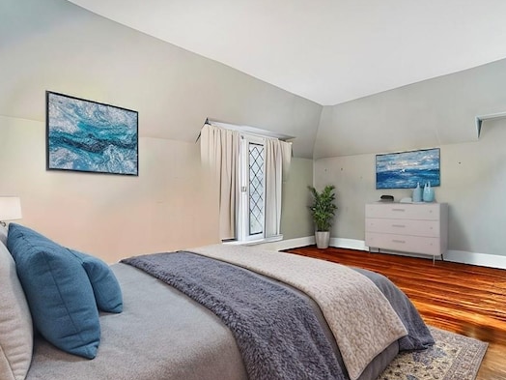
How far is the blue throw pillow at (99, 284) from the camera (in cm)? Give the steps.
Endpoints: (67, 249), (121, 312)
Physical span ≈ 33.6 cm
Apparent span = √((121 - 67)² + (312 - 249)²) = 83 px
Focal length ≈ 290 px
Depth = focal length · physical span / apparent span = 290 · 33.6 / 83 = 117.4 cm
